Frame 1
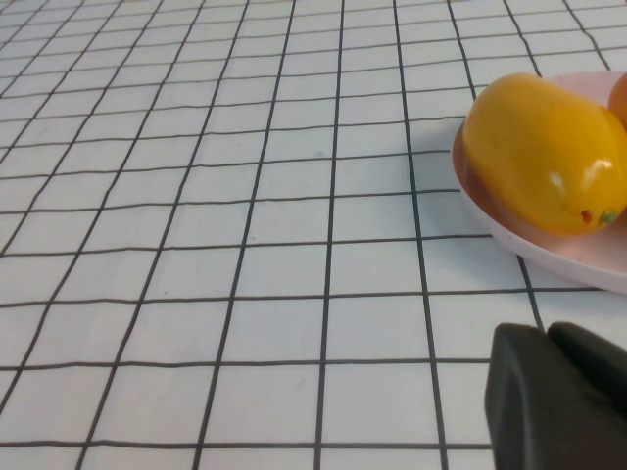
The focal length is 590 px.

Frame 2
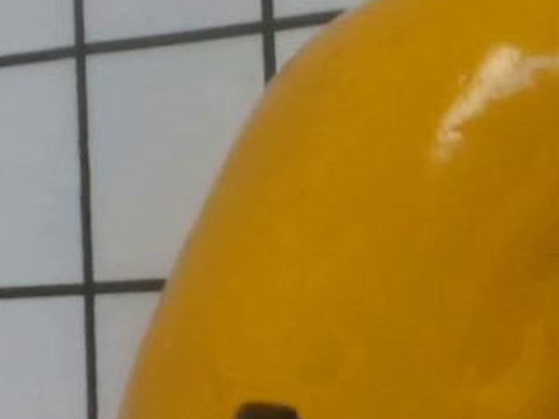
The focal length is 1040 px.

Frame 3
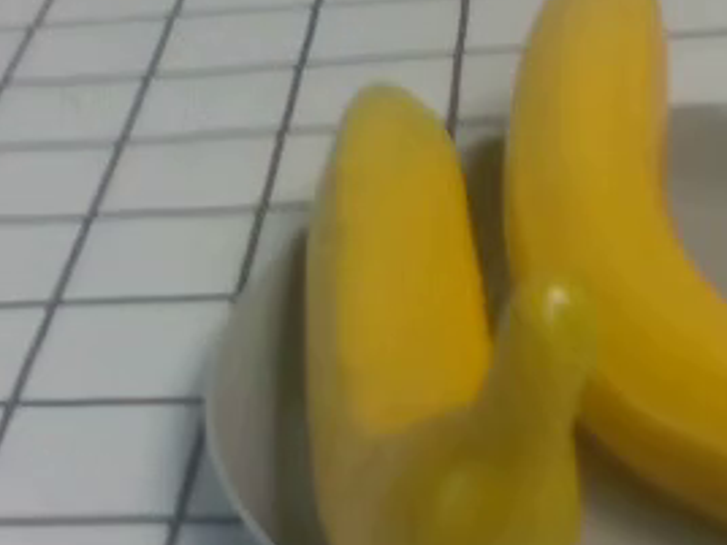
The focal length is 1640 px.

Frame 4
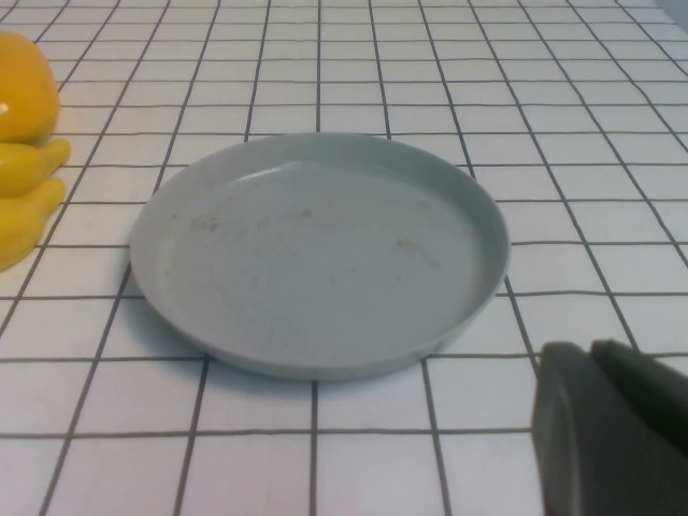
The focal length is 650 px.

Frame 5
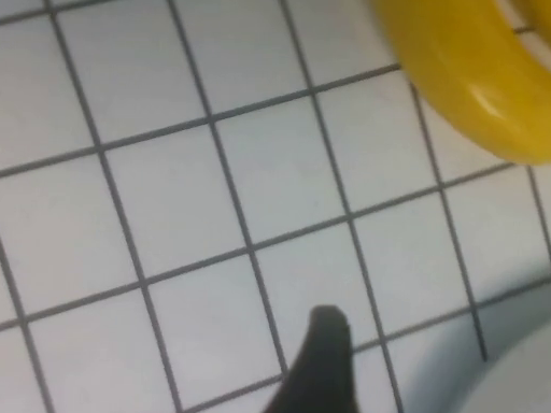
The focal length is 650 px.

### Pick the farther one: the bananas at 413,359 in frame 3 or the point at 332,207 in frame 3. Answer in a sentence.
Measured from the camera, the farther of the bananas at 413,359 in frame 3 and the point at 332,207 in frame 3 is the point at 332,207 in frame 3.

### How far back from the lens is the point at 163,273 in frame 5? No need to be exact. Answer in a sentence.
From where the picture was taken, the point at 163,273 in frame 5 is about 0.24 metres away.

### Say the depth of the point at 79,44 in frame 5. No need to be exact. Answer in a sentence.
As far as I can tell, the point at 79,44 in frame 5 is 0.23 metres from the camera.

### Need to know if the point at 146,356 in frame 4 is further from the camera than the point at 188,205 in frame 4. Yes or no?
No.

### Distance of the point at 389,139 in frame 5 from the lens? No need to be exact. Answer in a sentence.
Relative to the camera, the point at 389,139 in frame 5 sits at a depth of 0.26 metres.

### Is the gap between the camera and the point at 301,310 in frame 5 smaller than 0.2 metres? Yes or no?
No.

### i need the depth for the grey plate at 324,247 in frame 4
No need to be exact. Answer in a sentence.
In camera coordinates, the grey plate at 324,247 in frame 4 has a depth of 0.36 metres.

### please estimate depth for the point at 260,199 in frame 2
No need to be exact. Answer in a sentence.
The depth of the point at 260,199 in frame 2 is 0.15 metres.

